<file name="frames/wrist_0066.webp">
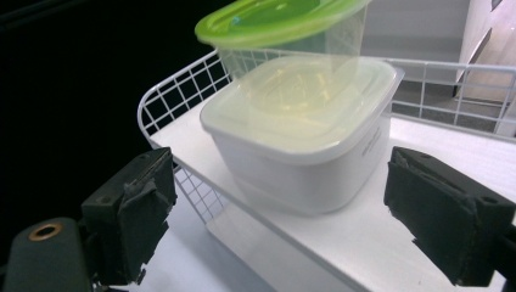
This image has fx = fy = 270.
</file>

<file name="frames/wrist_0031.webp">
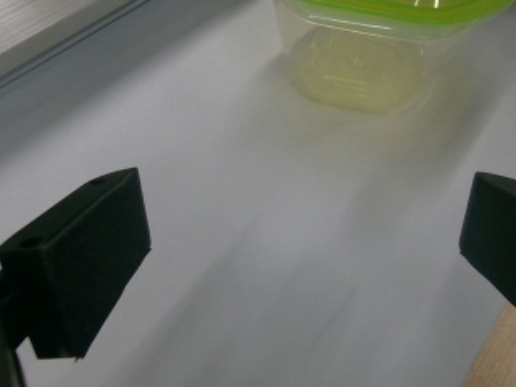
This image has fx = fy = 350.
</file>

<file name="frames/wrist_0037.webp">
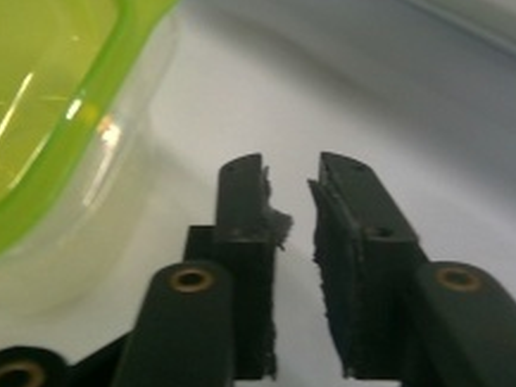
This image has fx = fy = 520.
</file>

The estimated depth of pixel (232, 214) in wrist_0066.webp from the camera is 0.443 m.
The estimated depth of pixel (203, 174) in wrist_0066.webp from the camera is 0.246 m.
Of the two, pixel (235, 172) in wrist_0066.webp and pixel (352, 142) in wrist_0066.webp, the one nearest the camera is pixel (352, 142) in wrist_0066.webp.
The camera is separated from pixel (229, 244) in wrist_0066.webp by 0.402 m.
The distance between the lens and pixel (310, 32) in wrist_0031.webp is 0.200 m.
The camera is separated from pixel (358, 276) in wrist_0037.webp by 0.077 m.
